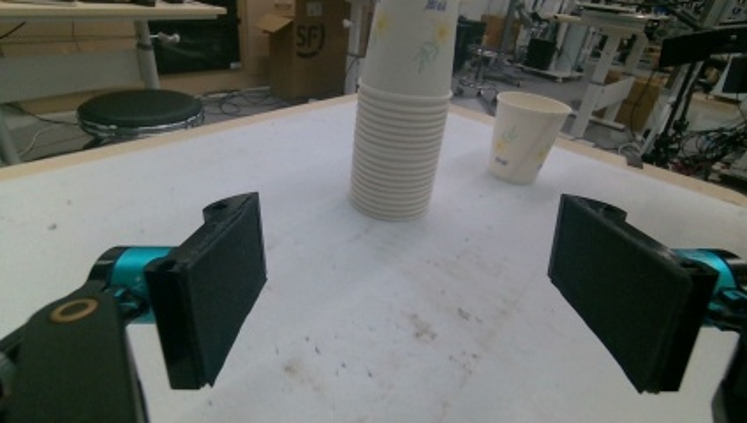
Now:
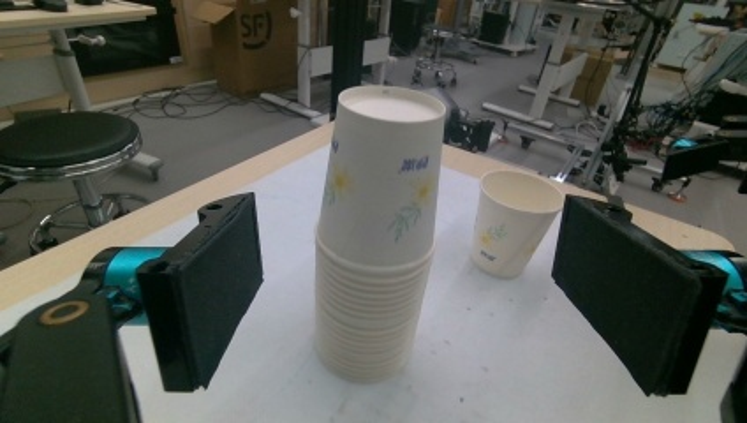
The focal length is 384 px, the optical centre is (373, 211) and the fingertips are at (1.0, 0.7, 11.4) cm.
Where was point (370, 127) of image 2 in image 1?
out of view
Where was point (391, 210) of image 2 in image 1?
[417, 43]
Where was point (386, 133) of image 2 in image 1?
out of view
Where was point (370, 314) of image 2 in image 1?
[397, 143]
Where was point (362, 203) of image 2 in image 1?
[395, 38]
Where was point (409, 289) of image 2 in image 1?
[428, 125]
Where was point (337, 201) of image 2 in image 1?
[378, 41]
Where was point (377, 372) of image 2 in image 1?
[399, 214]
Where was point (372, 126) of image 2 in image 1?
out of view
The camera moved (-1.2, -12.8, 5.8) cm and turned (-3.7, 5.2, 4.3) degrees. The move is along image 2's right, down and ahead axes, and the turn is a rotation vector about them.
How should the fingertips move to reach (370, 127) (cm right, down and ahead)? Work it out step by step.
Match in image 1: out of view, so can't triangulate
Estimated depth ≈ 17.0 cm
Right of the camera = (x − centre x) × depth / focal length = (370 − 373) × 17.0 / 384 = -0.1 cm
Down from the camera = (y − centre y) × depth / focal length = (127 − 211) × 17.0 / 384 = -3.7 cm
From the fingertips = (right, down, depth) − fingertips = (-0.1, -3.7, 17.0) − (1.0, 0.7, 11.4) = (-1.1, -4.4, 5.6) cm
Is that point where the fingertips would close? no
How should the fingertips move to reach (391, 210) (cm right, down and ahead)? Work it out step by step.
Match in image 1: (417, 43)
Lens distortion: small
Without the rotation = (417, 43) rotated by (3.7, -5.2, -4.3) degrees = (369, 12)
Shift in y = 12 − 210 = -198 px
Pixels from centre = 12 − 211 = -199 px
Depth = (focal length × move down − pixels from centre × move ahead) / shift = (384 × (-12.8) − (-199) × 5.8) / (-198) = (-4915.2 − (-1154.2)) / (-198) = -3761 / (-198) = 19.0 cm
Right of the camera = (x − centre x) × depth / focal length = (391 − 373) × 19.0 / 384 = 0.9 cm
Down from the camera = (y − centre y) × depth / focal length = (210 − 211) × 19.0 / 384 = 0.0 cm
From the fingertips = (right, down, depth) − fingertips = (0.9, 0.0, 19.0) − (1.0, 0.7, 11.4) = (-0.1, -0.7, 7.6) cm
Is that point where the fingertips would close? no
